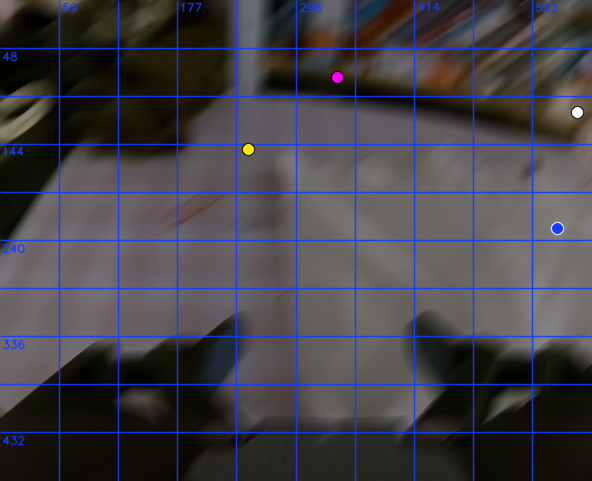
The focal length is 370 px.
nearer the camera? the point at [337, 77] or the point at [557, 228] the point at [557, 228]
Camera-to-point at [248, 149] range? 14.4 inches
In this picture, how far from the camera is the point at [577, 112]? 20.1 inches
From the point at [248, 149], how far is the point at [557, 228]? 13.7 inches
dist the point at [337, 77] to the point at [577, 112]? 18.7 inches
